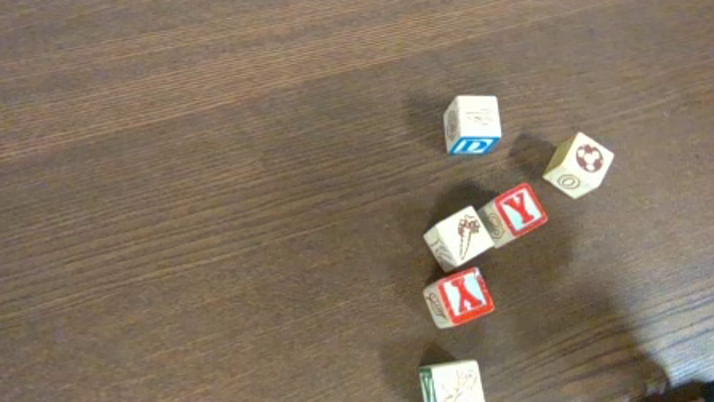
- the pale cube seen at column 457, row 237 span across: 39 mm.
